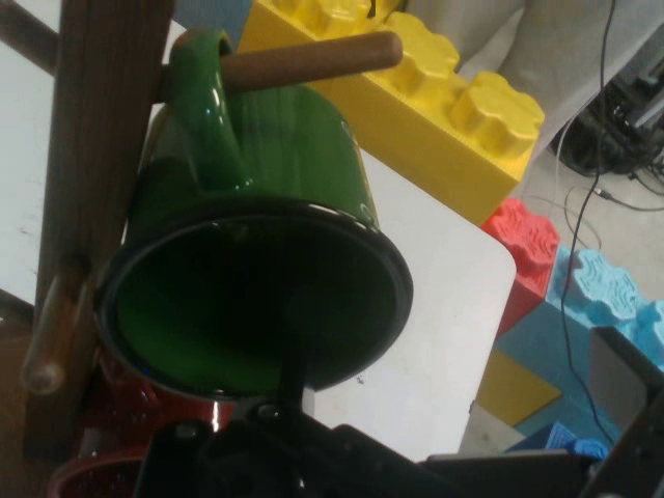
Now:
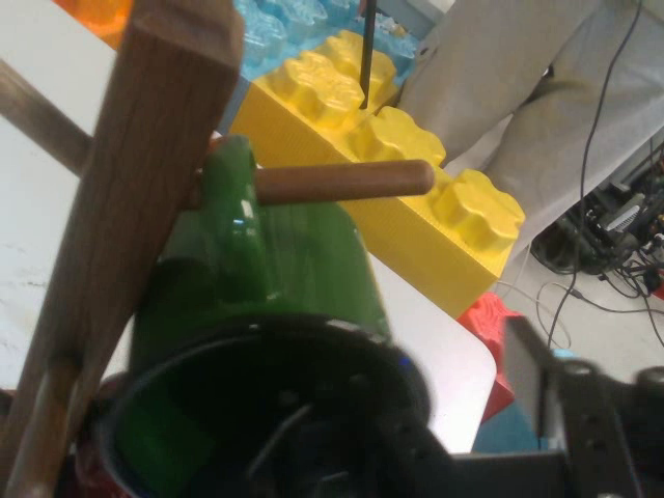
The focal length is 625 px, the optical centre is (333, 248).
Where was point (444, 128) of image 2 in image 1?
[456, 29]
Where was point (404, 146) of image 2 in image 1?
[415, 53]
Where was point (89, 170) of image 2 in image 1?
[60, 65]
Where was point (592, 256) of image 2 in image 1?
[621, 155]
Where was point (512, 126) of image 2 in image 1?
[527, 21]
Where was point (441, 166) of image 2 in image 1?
[455, 71]
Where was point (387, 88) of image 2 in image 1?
out of view
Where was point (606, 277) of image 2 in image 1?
[636, 176]
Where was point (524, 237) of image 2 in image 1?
[544, 136]
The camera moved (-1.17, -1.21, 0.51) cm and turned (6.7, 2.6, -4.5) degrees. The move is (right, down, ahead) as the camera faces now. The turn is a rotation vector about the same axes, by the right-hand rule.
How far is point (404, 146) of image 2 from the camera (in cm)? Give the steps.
Same point in image 1: (415, 53)
Lens distortion: small
Without the rotation = (415, 53) rotated by (-6.7, -2.6, 4.5) degrees = (396, 137)
Parallax in y = 137 − 146 = -9 px, too small to triangulate
Depth by eye ≈ 86.6 cm
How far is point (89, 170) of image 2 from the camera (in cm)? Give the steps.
Same point in image 1: (60, 65)
Lens distortion: small
Without the rotation = (60, 65) rotated by (-6.7, -2.6, 4.5) degrees = (46, 118)
Parallax in y = 118 − 170 = -52 px
Pixels from centre = 118 − 248 = -130 px
Depth = (focal length × move down − pixels from centre × move ahead) / parallax = (625 × (-1.21) − (-130) × 0.51) / (-52) = (-756.25 − (-66.3)) / (-52) = -689.95 / (-52) = 13.3 cm
